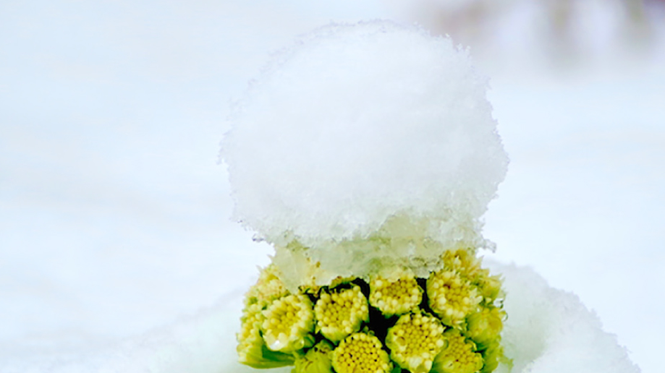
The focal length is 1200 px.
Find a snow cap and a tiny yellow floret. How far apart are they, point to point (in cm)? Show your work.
Snow cap: at (365, 151), depth ~ 21.3 cm
Tiny yellow floret: at (415, 341), depth ~ 22.4 cm
Offset across the image ~ 3.6 cm
Depth offset = 22.4 - 21.3 = 1.1 cm
Total distance = sqrt(offset across the image**2 + depth offset**2) = sqrt(3.6**2 + 1.1**2) = 3.8 cm
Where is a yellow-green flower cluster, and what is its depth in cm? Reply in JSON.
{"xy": [379, 324], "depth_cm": 23.2}
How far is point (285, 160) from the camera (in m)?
0.22
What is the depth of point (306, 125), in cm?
21.5
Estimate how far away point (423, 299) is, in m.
0.23
